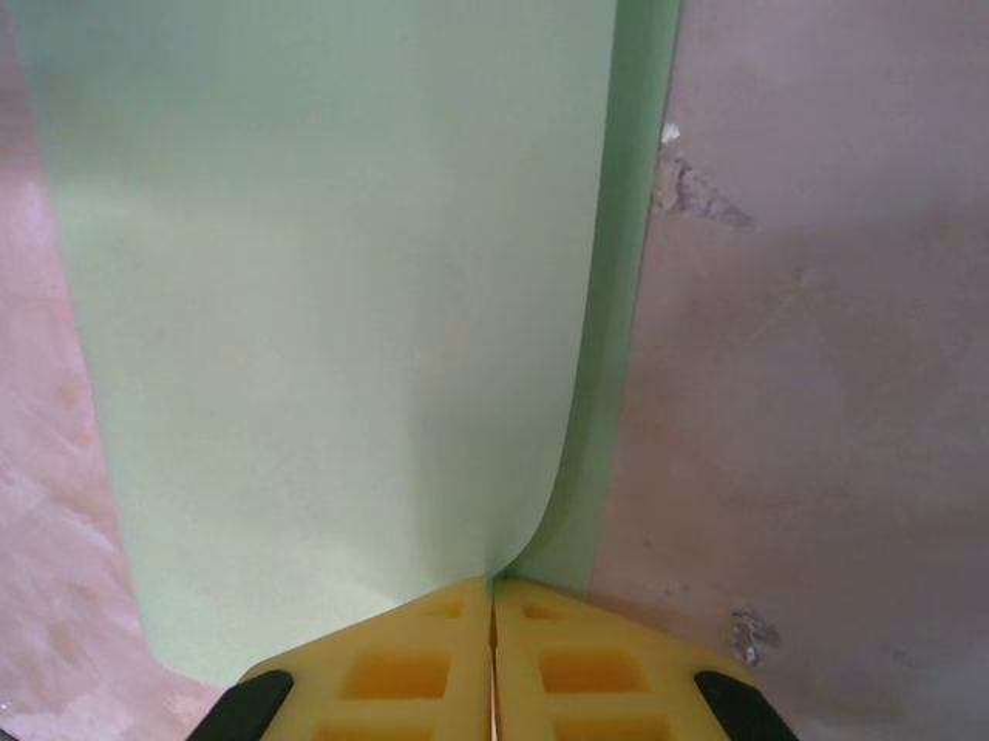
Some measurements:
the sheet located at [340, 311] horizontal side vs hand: Left
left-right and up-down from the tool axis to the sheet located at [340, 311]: 0.022 meters to the left, 0.044 meters up
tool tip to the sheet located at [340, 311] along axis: 0.010 meters
